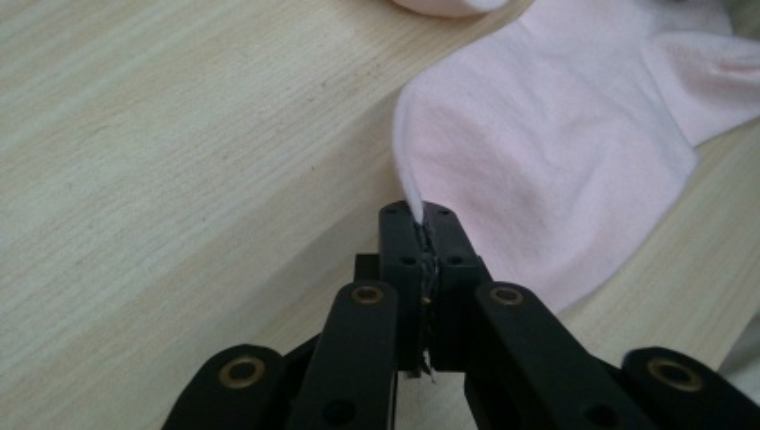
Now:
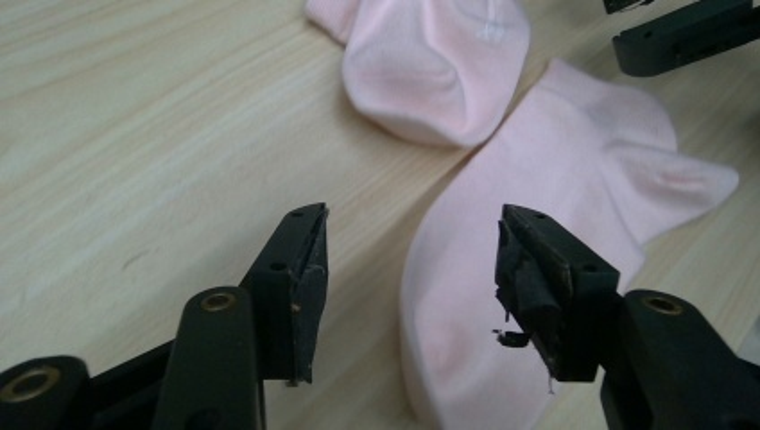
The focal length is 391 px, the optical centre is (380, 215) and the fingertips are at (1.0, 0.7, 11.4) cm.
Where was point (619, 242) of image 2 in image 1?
[666, 140]
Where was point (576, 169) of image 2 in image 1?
[615, 57]
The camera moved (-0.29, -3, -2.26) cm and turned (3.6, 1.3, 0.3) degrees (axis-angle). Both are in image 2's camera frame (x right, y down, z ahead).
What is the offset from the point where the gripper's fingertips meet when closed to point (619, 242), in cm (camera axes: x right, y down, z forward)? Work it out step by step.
Match in image 1: (666, 140)
Lens distortion: small
Corrected for the turn = (666, 140) rotated by (-3.6, -1.3, -0.3) degrees = (650, 165)
Shift in y = 165 - 242 = -77 px
Pixels from centre = 165 - 215 = -50 px
Depth = (focal length * move down - pixels from centre * move ahead) / shift = (391 * (-3) - (-50) * (-2.26)) / (-77) = (-1173 - 113) / (-77) = -1286 / (-77) = 16.7 cm
Right of the camera ~ 10.4 cm
Down from the camera ~ 1.2 cm
From the fingertips = (right, down, depth) - fingertips = (10.4, 1.2, 16.7) - (1.0, 0.7, 11.4) = (9.4, 0.5, 5.3) cm
If I closed now, would that point be between the fingertips? no
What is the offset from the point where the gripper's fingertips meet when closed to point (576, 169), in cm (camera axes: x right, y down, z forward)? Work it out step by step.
Match in image 1: (615, 57)
Lens distortion: small
Corrected for the turn = (615, 57) rotated by (-3.6, -1.3, -0.3) degrees = (597, 86)
Shift in y = 86 - 169 = -83 px
Pixels from centre = 86 - 215 = -129 px
Depth = (focal length * move down - pixels from centre * move ahead) / shift = (391 * (-3) - (-129) * (-2.26)) / (-83) = (-1173 - 291.54) / (-83) = -1464.54 / (-83) = 17.6 cm
Right of the camera = (x - centre x) * depth / focal length = (576 - 380) * 17.6 / 391 = 8.8 cm
Down from the camera = (y - centre y) * depth / focal length = (169 - 215) * 17.6 / 391 = -2.1 cm
From the fingertips = (right, down, depth) - fingertips = (8.8, -2.1, 17.6) - (1.0, 0.7, 11.4) = (7.8, -2.8, 6.2) cm
If I closed now, would that point be between the fingertips? no
